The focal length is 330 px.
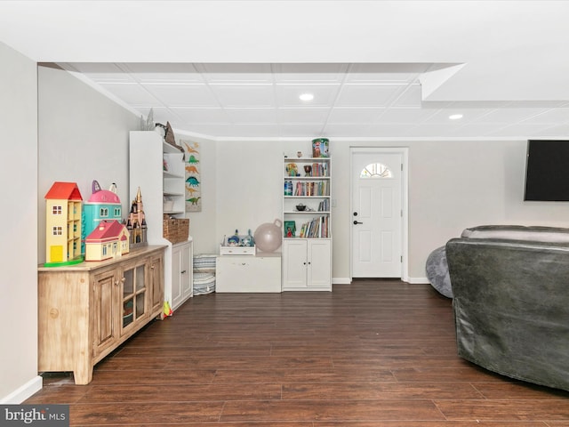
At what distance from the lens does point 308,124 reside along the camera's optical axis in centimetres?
440

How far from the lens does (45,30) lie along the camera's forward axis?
1.79 meters

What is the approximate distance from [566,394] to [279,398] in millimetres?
1774

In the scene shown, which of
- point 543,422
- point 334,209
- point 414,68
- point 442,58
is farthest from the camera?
point 334,209

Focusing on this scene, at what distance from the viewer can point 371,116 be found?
13.1 feet

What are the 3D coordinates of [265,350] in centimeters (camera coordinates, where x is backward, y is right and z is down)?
(-271, -15, 111)

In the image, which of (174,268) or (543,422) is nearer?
(543,422)

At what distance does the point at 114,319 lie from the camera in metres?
2.51

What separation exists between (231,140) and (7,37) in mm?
3385

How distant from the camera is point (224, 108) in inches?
145

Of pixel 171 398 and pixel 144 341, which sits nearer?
pixel 171 398

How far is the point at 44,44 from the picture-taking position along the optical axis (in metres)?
1.94

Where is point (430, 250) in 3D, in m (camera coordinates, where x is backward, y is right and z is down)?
(-5.20, 2.28, 0.57)

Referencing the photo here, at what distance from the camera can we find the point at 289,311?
12.3 ft

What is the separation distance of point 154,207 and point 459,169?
447cm

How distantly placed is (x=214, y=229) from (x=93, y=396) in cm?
325

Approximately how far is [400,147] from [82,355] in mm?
4799

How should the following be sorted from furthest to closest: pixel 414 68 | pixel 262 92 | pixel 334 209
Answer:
pixel 334 209, pixel 262 92, pixel 414 68

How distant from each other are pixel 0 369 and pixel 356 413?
2.01 metres

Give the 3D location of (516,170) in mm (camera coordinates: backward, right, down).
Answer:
(-5180, 3587, -668)

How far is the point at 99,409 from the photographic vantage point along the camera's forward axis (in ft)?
6.27

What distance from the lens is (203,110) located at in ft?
12.5

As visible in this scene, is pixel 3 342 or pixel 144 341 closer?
pixel 3 342
